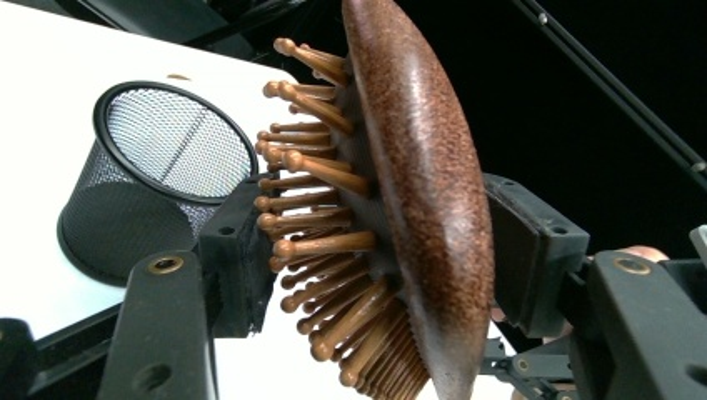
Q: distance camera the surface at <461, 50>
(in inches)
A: 44.6 in.
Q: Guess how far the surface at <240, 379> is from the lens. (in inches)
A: 9.5 in.
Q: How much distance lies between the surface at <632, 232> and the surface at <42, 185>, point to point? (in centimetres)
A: 123.8 cm.
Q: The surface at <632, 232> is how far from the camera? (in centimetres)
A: 99.1 cm.
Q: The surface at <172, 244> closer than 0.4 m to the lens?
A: Yes.
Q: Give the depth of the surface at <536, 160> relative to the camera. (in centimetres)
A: 107.9 cm.
